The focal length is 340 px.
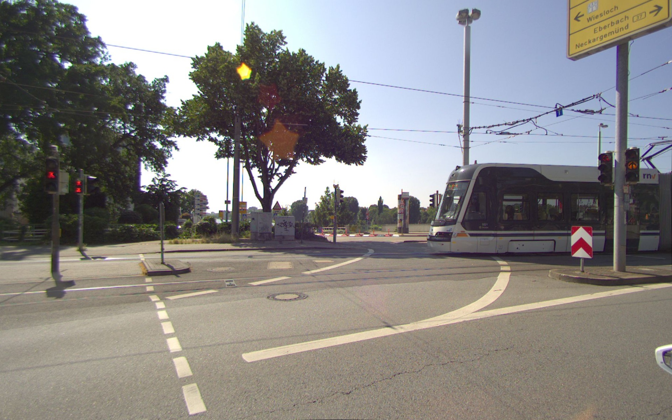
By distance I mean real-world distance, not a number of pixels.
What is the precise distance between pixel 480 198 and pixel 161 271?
1149 cm

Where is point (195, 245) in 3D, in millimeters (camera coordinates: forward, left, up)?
(15031, 6230, -1387)

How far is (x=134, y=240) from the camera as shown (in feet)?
54.4

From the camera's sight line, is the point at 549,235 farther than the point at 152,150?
No

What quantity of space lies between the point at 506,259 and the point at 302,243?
29.8 ft

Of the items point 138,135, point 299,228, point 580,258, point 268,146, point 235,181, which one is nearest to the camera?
point 580,258

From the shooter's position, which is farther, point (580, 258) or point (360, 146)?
point (360, 146)

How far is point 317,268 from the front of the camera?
31.1 feet

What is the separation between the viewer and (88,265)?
9012mm

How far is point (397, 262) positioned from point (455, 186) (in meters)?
5.19

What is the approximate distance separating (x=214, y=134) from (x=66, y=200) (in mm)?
10782

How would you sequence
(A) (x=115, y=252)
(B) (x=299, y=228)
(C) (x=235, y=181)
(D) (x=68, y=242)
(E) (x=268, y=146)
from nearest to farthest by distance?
(A) (x=115, y=252) → (D) (x=68, y=242) → (C) (x=235, y=181) → (B) (x=299, y=228) → (E) (x=268, y=146)

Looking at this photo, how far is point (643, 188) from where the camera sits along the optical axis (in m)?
15.0

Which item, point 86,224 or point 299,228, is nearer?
point 86,224

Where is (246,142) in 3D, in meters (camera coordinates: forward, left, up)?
(29.44, 7.83, 5.77)

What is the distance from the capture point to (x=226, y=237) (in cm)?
1809

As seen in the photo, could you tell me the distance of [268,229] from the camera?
64.9ft

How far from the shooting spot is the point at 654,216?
15.0m

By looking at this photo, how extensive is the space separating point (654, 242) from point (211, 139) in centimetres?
2740

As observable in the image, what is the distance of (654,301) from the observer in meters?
6.05

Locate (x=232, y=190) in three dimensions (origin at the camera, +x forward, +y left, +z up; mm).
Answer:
(19945, 6131, 1238)

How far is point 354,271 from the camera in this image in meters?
9.07

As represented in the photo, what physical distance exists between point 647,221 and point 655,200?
0.96m
